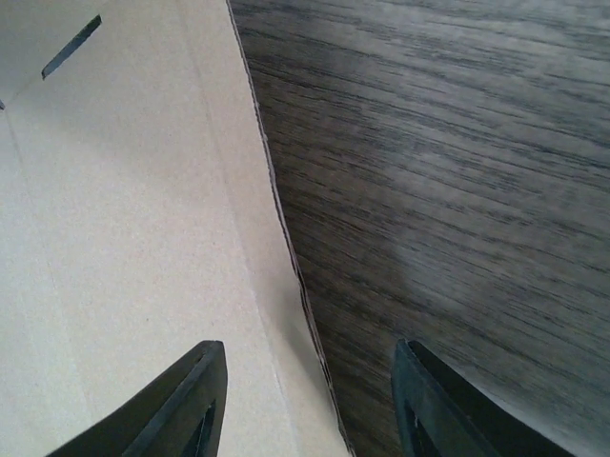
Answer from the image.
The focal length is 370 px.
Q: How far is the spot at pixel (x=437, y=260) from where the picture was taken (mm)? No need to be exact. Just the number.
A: 113
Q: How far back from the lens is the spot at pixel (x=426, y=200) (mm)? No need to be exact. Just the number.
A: 113
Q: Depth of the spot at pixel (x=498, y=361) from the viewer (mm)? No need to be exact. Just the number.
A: 106
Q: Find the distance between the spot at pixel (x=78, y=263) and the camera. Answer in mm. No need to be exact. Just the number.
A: 184
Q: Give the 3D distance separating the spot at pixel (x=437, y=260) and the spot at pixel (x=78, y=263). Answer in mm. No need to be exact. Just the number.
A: 169
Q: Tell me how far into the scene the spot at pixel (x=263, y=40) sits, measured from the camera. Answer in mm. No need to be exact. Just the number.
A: 138
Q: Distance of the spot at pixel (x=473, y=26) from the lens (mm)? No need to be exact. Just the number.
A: 106
